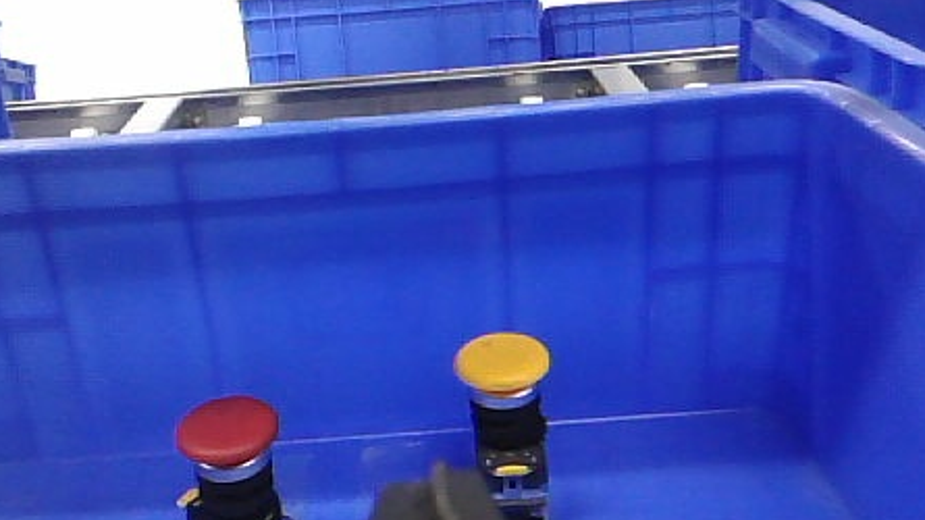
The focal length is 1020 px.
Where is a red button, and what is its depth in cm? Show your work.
Pixel: (223, 433)
Endpoints: (177, 431), (277, 431)
Apparent span = 277 - 177 = 100 px
Real span: about 3.6 cm
Depth = focal length * real span / apparent span = 1020 * 3.6 / 100 = 36.7 cm
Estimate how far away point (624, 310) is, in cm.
45.2
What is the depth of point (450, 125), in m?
0.418
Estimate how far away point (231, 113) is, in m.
1.009
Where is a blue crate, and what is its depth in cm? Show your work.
Pixel: (468, 23)
Endpoints: (247, 41), (539, 18)
Apparent span = sqrt((539 - 247)^2 + (41 - 18)^2) = 293 px
Real span: about 36.8 cm
Depth = focal length * real span / apparent span = 1020 * 36.8 / 293 = 128.1 cm
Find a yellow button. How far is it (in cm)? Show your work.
Pixel: (495, 362)
Endpoints: (456, 364), (549, 364)
Apparent span = 549 - 456 = 93 px
Real span: about 3.6 cm
Depth = focal length * real span / apparent span = 1020 * 3.6 / 93 = 39.5 cm
